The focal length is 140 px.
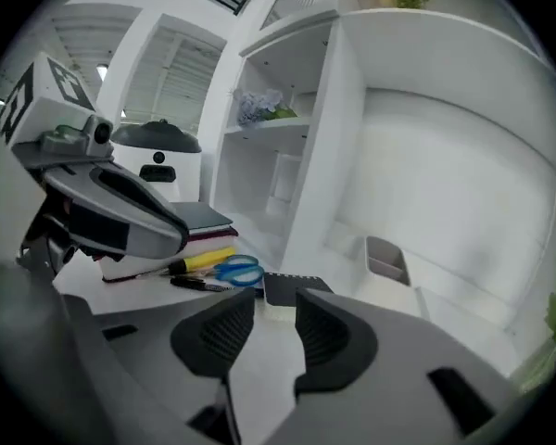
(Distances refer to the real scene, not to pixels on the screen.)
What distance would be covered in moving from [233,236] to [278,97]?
0.32m

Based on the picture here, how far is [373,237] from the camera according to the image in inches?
11.00

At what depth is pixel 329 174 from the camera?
0.815 feet

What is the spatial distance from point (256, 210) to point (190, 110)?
5033 mm

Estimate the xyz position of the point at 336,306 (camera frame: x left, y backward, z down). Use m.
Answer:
(-0.035, -0.072, 0.049)

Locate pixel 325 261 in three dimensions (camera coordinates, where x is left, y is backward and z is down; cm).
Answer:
(-11.2, -31.5, 9.3)

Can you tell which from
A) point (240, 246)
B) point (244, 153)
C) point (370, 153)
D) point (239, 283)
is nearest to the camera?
point (239, 283)

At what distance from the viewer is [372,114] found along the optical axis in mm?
292

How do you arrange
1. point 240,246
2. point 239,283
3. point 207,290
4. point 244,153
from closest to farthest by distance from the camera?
point 207,290
point 239,283
point 240,246
point 244,153

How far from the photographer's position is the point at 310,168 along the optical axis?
191 mm

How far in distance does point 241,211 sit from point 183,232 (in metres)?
0.39

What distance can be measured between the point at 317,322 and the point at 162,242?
11.1 centimetres

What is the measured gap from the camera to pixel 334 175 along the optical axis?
0.894 ft

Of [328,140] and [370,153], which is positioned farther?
[370,153]

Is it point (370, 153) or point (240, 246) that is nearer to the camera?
point (240, 246)

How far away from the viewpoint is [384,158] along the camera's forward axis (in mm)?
300

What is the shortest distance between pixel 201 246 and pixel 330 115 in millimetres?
288

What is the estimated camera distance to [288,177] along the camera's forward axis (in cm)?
50.3

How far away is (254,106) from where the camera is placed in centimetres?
21.5

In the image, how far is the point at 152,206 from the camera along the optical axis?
0.09m

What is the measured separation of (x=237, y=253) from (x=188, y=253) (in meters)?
0.10

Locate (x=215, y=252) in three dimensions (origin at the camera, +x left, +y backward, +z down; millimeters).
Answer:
(105, -221, 51)

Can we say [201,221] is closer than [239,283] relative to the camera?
No
